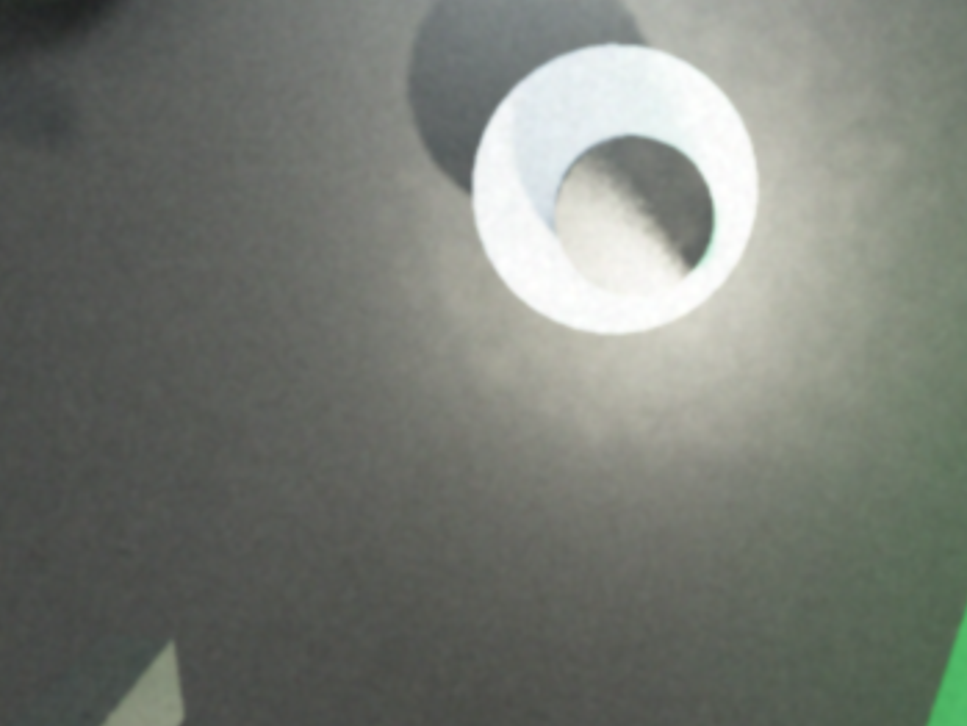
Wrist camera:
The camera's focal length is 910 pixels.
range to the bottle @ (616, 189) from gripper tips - 9.7 cm
